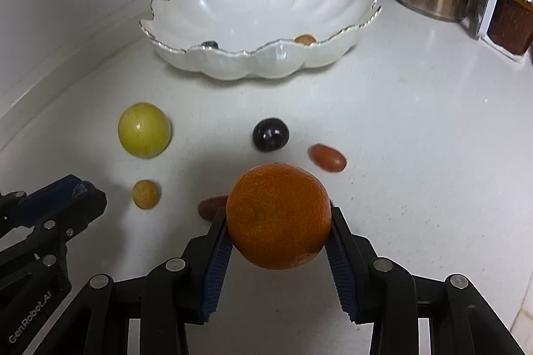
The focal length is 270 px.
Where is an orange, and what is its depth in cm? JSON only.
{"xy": [278, 207], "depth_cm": 9.3}
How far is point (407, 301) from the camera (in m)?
0.055
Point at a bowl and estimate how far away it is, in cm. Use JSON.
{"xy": [253, 11], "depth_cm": 36.8}
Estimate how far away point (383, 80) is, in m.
0.266
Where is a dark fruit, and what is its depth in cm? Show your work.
Pixel: (270, 132)
Edge pixels: (253, 139), (288, 129)
Size in pixels = sqrt((288 - 253)^2 + (139 - 129)^2) = 36 px
Physical size ≈ 2.8 cm
Distance from the camera = focal length * physical size / size in pixels = 270 * 2.8 / 36 = 21.0 cm
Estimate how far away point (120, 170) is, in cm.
21.3
